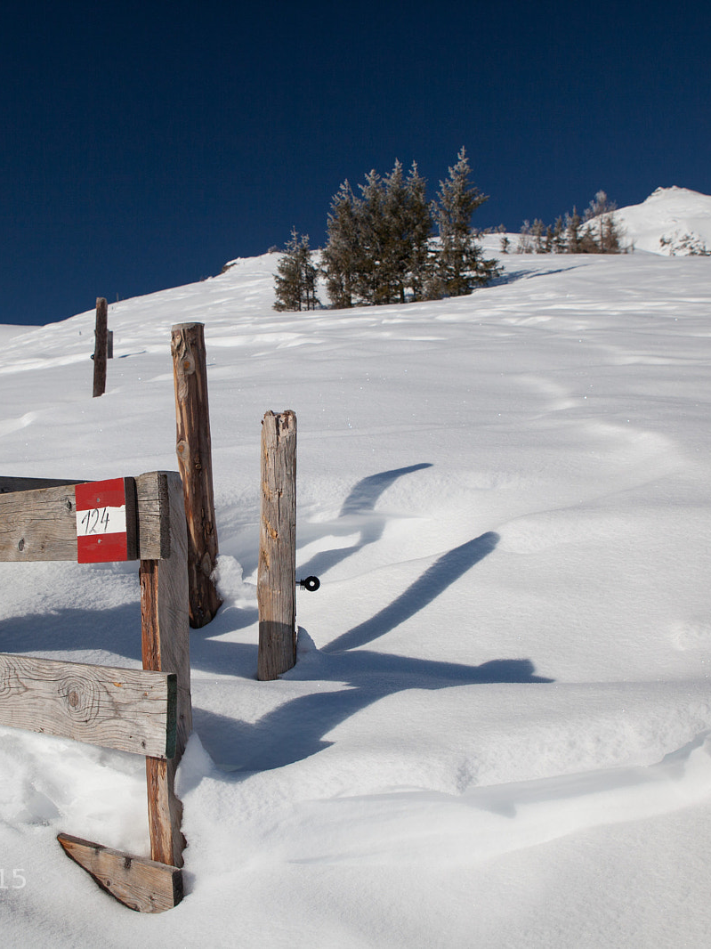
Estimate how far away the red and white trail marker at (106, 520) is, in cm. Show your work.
Edges: (106, 479), (106, 562)
True span parallel to the image plane ≈ 25.1 cm
Span in the image = 562 − 479 = 83 px
Focal length ≈ 720 px
Distance from the camera = focal length × true span / span in the image = 720 × 25.1 / 83 = 217.7 cm
